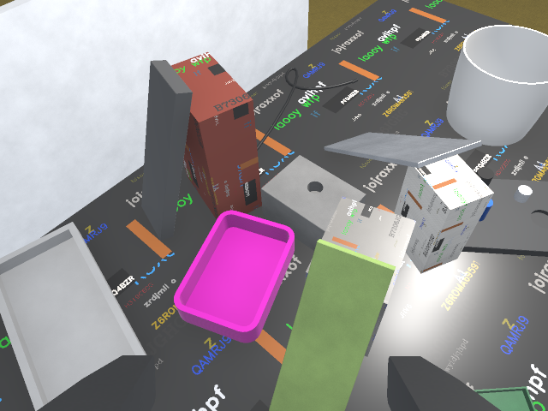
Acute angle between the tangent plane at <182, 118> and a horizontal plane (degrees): 90 deg
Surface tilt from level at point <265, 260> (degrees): 0 deg
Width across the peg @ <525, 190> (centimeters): 1.7 centimeters
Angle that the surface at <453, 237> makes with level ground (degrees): 90 deg
